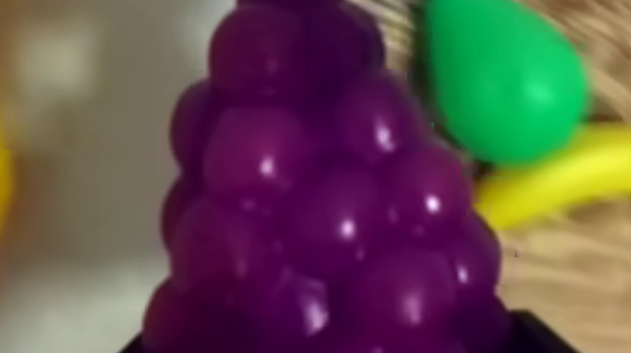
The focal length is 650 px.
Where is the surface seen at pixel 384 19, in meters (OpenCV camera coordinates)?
(0.032, -0.073, 0.296)

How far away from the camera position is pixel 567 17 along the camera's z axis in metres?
0.307

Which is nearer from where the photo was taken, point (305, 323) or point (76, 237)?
point (305, 323)

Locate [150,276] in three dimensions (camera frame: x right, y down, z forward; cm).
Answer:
(-8.1, 4.9, 31.2)

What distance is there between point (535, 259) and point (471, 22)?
135 mm

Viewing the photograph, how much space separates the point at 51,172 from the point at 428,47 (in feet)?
0.619

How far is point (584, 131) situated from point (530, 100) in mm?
55

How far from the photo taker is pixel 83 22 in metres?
0.293

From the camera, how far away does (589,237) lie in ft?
1.073

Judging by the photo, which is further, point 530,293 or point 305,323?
point 530,293

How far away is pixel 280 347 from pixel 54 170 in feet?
0.773

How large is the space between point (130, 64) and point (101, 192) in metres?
0.063

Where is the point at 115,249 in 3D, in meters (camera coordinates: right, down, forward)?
(-0.099, 0.036, 0.309)

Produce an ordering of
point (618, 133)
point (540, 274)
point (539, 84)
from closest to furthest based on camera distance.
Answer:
point (539, 84) < point (618, 133) < point (540, 274)

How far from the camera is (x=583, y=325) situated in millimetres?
334

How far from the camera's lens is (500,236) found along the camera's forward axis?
321 mm

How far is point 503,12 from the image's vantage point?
0.855 ft

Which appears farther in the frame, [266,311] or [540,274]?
[540,274]

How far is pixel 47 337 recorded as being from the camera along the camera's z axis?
311mm

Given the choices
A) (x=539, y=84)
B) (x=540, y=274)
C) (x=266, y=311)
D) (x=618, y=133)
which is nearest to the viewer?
(x=266, y=311)

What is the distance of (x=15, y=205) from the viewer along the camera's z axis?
302mm

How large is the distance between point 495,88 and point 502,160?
1.44 inches

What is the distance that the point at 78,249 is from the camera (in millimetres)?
307
